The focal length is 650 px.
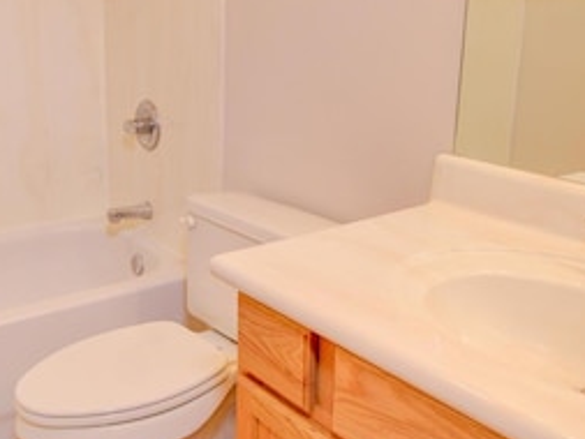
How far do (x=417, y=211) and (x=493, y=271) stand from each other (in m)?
0.28

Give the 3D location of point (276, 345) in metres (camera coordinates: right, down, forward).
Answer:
(-0.02, 0.18, 0.98)

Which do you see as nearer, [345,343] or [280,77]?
[345,343]

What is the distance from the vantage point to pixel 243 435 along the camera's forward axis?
3.58 feet

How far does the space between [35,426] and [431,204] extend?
35.7 inches

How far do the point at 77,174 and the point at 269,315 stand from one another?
5.65ft

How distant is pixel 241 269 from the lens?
38.5 inches

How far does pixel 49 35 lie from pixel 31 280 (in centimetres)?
88

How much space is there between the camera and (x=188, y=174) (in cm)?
206

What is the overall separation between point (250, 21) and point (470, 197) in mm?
798

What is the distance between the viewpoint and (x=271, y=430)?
1029 millimetres

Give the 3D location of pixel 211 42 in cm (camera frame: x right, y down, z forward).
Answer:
(-23, -51, 185)

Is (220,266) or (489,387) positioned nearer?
(489,387)

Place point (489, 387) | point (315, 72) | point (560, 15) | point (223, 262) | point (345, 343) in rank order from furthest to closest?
point (315, 72), point (560, 15), point (223, 262), point (345, 343), point (489, 387)

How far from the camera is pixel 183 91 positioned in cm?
201

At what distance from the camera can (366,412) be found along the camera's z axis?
85 centimetres

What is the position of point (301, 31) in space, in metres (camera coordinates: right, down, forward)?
(0.02, -0.47, 1.58)

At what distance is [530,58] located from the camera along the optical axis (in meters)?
1.23

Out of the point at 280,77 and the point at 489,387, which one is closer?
the point at 489,387

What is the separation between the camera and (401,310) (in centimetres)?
86

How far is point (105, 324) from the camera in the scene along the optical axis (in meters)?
1.89

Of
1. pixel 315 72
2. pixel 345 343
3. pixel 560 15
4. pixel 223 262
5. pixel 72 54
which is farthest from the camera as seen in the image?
pixel 72 54

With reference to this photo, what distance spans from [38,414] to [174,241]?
0.94 m
